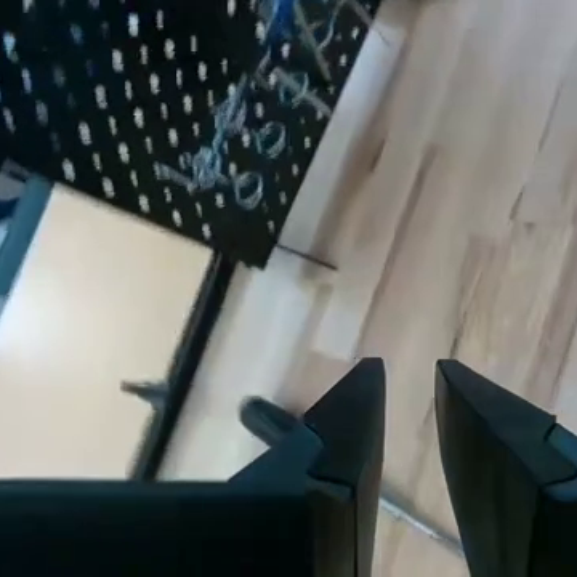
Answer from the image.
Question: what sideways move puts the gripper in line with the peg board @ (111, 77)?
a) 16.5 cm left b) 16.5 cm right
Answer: a

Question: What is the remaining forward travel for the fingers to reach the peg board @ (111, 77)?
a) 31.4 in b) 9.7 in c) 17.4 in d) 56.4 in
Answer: b

